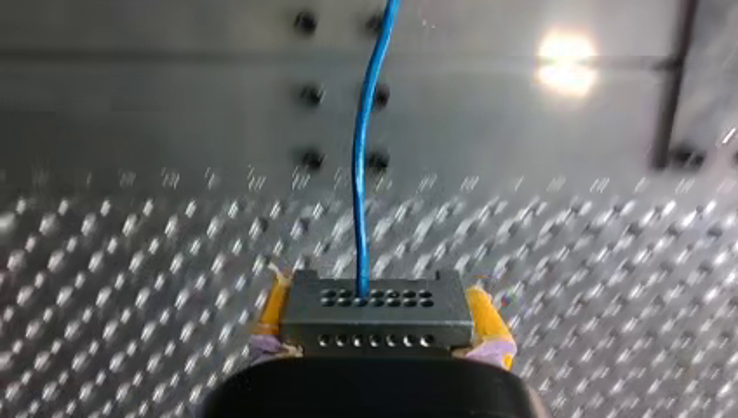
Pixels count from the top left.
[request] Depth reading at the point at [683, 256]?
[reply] 0.259 meters
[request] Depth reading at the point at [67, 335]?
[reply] 0.273 meters
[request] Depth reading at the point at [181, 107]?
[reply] 0.232 meters
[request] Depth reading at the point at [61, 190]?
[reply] 0.245 meters
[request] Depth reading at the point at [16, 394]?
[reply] 0.286 meters
